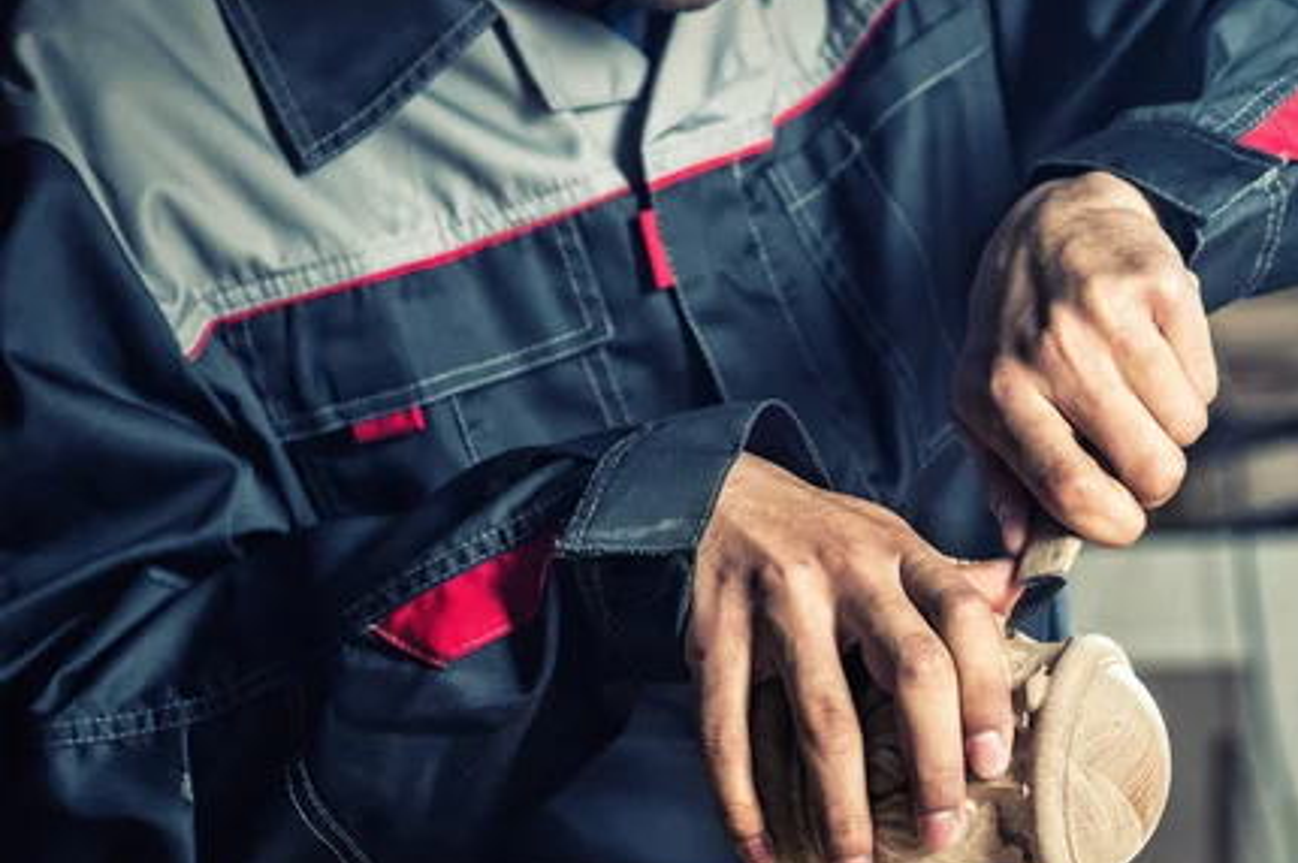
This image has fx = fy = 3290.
(1) Judging by depth only, is the jacket pocket at (x=433, y=369) nearer to the viewer than the carved wood piece at (x=1009, y=816)? Yes or no?
Solution: No.
(2) Does point (x=913, y=31) sit beyond the 1 meter mark from the camera? Yes or no?
Solution: Yes.
(3) point (x=1293, y=116) or point (x=756, y=517) nearer to camera
Solution: Point (x=756, y=517).
(4) What depth does the camera see point (x=958, y=849) at in meters? No need to be exact.
Solution: 1.2 meters.
(5) Length of the straight line joining the jacket pocket at (x=433, y=369) and the carved wood piece at (x=1009, y=816) in meters? No need to be exact.
Solution: 0.4 meters.
(6) Using depth, how far is point (x=913, y=31) from point (x=756, y=517) in meters? No need to be exact.
Solution: 0.4 meters.
(7) Using depth, how far is point (x=958, y=849) from point (x=1293, y=116) in meters? No need to be exact.
Solution: 0.4 meters.
